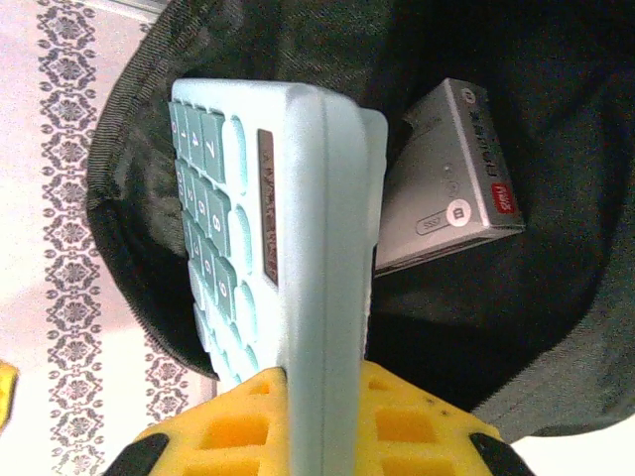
- Check whether the distance from the camera to the spot at pixel (333, 280) is below 0.1 meters. True or false?
- true
- From where this photo was taken, how far away is the spot at pixel (246, 136) in m? Roughly is fine.
- approximately 0.08 meters
- Of the spot at pixel (32, 406) and the spot at pixel (366, 377), which has the smaller depth?
- the spot at pixel (366, 377)
- Find the depth of the spot at pixel (235, 279). [m] Roughly is fine.
- approximately 0.10 meters
- For this image, determine the depth of the spot at pixel (439, 149). [m] Roughly is fine.
- approximately 0.20 meters
- dist the spot at pixel (113, 335) to the spot at pixel (246, 136) in m? Roughly is fine.
- approximately 0.65 meters
- Let me know the depth of the spot at pixel (113, 335). [m] Roughly is fine.
- approximately 0.62 meters
